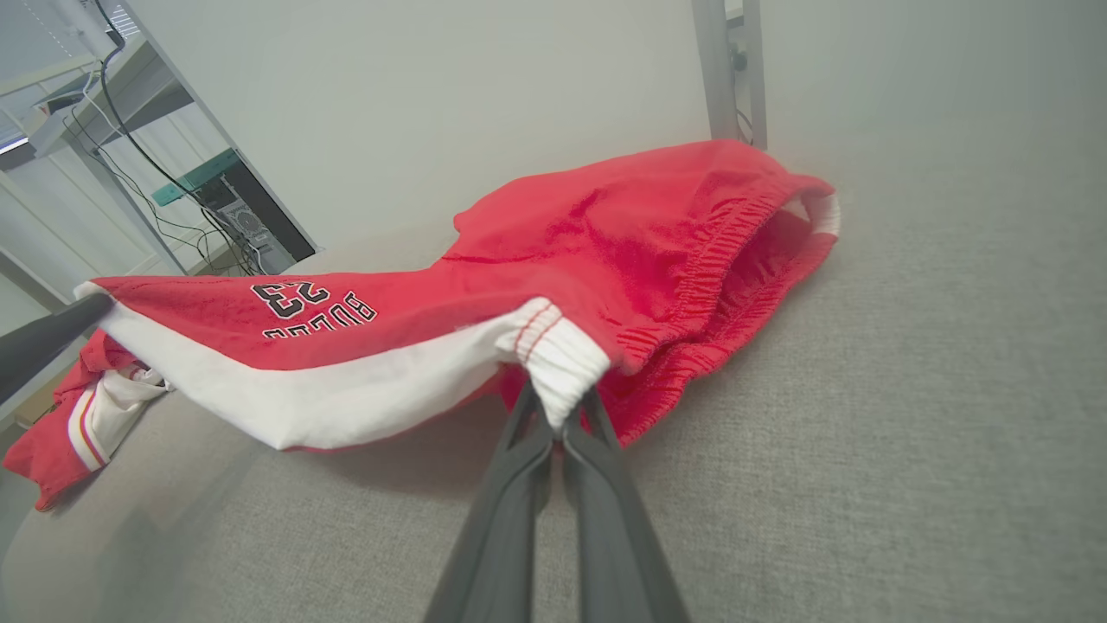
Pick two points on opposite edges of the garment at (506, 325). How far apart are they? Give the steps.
Real size ≈ 29.1 cm
Edge pixels: (187, 394), (823, 257)
Apparent size = √((823 − 187)² + (394 − 257)²) = 651 px
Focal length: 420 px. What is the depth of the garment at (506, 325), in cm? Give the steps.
Depth = focal length × real size ÷ apparent size = 420 × 29.1 ÷ 651 = 18.8 cm
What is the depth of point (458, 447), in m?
0.200
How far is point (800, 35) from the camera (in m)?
0.475
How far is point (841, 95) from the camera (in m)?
0.498
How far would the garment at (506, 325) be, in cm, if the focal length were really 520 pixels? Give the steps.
Depth = focal length × real size ÷ apparent size = 520 × 29.1 ÷ 651 = 23.2 cm
